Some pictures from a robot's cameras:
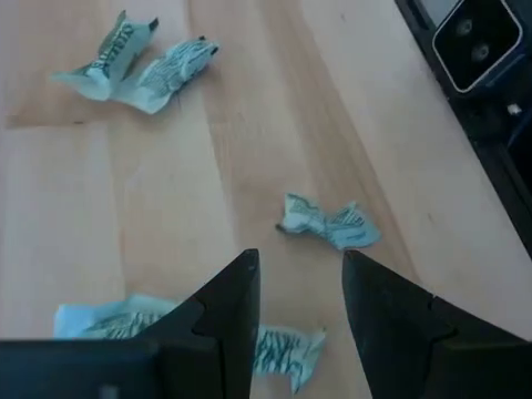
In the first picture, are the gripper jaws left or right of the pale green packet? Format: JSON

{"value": "right"}

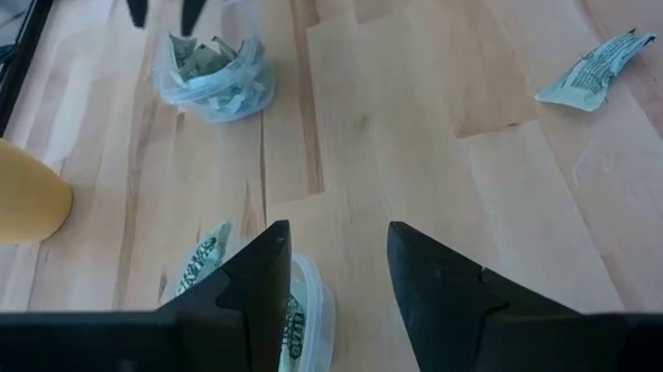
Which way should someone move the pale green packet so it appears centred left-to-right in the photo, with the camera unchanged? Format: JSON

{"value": "left"}

